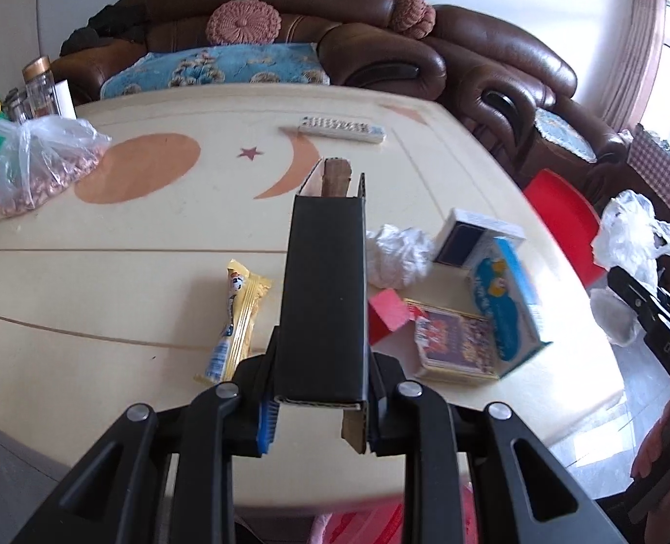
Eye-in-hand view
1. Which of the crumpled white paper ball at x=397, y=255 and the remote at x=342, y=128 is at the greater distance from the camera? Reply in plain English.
Seen from the camera, of the crumpled white paper ball at x=397, y=255 and the remote at x=342, y=128 the further one is the remote.
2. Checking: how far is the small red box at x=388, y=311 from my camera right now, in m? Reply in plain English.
From the viewpoint of this photo, the small red box at x=388, y=311 is 0.216 metres away.
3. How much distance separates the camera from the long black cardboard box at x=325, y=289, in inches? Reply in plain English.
Measured from the camera, the long black cardboard box at x=325, y=289 is 3.5 inches away.
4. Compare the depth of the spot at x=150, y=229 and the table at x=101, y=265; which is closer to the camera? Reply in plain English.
Comparing how far the spot at x=150, y=229 and the table at x=101, y=265 are from the camera, the nearer is the table at x=101, y=265.
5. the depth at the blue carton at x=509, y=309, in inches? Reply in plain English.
The blue carton at x=509, y=309 lies at roughly 8.8 inches from the camera.
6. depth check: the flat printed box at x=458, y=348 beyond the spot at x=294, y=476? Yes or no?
yes
